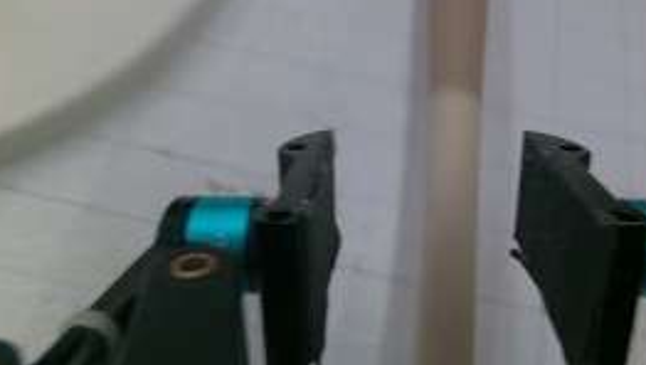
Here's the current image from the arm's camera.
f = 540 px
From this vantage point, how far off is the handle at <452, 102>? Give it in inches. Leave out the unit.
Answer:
6.2
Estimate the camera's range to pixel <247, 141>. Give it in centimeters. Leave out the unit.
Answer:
15.4
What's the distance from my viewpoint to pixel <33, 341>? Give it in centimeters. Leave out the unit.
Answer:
13.3
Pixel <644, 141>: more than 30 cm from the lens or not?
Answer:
no
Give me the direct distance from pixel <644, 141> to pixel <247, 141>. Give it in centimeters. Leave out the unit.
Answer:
12.0
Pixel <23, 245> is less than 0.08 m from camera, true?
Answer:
no
